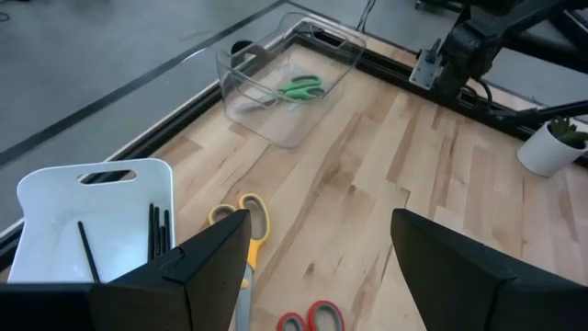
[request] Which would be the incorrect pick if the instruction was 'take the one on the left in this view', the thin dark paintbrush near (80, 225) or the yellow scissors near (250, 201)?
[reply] the yellow scissors
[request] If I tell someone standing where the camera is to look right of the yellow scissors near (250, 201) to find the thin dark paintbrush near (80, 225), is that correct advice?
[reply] no
